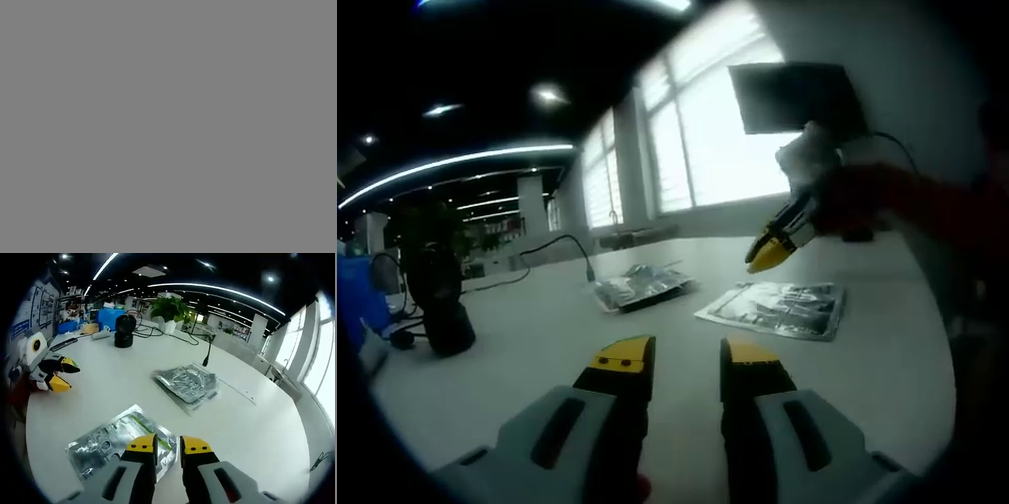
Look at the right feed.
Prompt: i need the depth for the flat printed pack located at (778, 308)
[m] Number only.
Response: 0.237

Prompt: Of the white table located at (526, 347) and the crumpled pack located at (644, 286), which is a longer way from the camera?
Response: crumpled pack

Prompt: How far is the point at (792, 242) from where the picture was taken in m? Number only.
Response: 0.251

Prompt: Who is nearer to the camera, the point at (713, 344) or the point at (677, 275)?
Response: point at (713, 344)

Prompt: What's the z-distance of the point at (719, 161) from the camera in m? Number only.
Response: 1.678

